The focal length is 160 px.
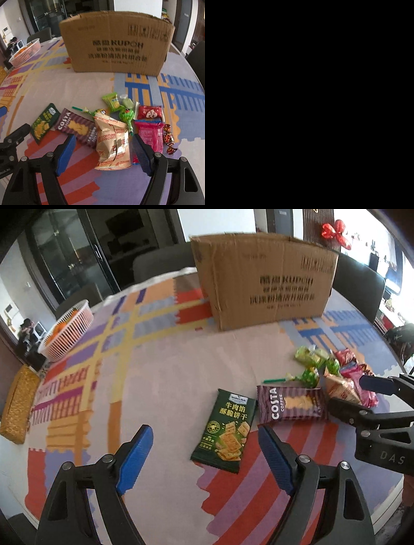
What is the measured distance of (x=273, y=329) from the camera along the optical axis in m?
0.243

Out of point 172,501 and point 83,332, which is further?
point 83,332

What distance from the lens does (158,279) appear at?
0.486 meters

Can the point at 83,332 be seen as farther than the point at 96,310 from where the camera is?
No

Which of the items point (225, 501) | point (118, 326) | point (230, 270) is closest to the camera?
point (225, 501)

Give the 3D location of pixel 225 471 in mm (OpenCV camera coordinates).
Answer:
(21, 91, 148)

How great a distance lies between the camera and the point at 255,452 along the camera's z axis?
0.153 meters

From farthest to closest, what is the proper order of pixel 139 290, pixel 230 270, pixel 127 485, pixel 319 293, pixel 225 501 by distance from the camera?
pixel 139 290 > pixel 319 293 > pixel 230 270 > pixel 225 501 > pixel 127 485

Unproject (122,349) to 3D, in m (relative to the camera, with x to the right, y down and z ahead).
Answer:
(-0.165, -0.071, 0.283)

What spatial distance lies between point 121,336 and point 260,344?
0.291 metres

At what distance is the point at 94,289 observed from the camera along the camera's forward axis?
0.513 meters

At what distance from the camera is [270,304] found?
0.702 feet

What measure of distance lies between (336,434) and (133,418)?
0.267 m

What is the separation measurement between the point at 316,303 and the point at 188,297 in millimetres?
292

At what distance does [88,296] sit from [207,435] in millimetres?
821

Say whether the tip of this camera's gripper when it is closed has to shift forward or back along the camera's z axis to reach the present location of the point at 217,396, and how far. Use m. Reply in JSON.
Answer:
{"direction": "forward", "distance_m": 0.055}

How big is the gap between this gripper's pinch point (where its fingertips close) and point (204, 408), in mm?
61

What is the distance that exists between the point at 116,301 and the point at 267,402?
603mm

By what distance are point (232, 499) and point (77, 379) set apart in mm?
363

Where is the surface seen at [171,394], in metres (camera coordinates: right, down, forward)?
(-0.044, 0.012, 0.208)

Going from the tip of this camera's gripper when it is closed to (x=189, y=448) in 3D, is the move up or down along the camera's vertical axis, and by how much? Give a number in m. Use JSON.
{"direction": "down", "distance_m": 0.037}

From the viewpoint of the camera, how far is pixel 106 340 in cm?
31.9

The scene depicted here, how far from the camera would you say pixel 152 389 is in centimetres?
21.9

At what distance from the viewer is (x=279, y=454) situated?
78mm

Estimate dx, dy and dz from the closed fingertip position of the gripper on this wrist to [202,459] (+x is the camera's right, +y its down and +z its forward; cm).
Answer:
(-0.3, 4.5, 2.5)

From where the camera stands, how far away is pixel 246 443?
6.33 inches

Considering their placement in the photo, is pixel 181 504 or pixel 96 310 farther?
pixel 96 310
